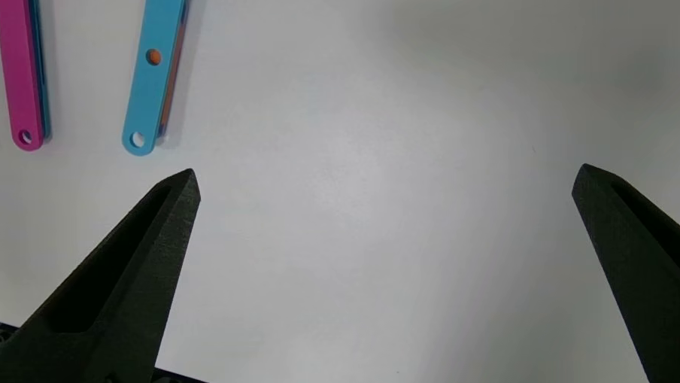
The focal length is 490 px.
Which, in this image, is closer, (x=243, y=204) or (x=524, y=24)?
(x=524, y=24)

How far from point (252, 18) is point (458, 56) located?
4.54 inches

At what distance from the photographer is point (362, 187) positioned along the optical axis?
29.2 centimetres

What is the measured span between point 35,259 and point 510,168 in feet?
1.082

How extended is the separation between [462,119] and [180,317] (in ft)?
0.764

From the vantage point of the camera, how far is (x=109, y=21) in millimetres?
292

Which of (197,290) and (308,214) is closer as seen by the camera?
(308,214)

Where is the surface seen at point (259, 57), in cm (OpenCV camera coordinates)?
(-4.6, -7.6, 28.2)

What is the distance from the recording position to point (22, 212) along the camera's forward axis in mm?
343

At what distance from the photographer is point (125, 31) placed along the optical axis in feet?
0.958

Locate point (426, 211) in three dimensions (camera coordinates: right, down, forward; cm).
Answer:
(5.1, 1.2, 28.9)

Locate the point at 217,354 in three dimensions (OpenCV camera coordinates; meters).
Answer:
(-0.087, 0.116, 0.347)

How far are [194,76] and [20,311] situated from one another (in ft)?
0.773

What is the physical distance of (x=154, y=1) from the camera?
271mm

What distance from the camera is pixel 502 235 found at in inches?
11.21

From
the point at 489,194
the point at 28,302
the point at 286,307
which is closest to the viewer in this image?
the point at 489,194

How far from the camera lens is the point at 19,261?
356mm

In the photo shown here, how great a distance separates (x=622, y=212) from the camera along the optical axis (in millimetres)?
102

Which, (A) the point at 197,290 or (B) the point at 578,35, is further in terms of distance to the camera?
(A) the point at 197,290

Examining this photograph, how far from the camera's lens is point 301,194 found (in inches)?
11.82

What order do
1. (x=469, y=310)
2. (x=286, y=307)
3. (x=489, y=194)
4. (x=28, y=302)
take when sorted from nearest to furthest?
(x=489, y=194)
(x=469, y=310)
(x=286, y=307)
(x=28, y=302)

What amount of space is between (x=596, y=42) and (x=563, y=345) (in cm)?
17.8

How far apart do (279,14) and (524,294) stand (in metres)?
0.217
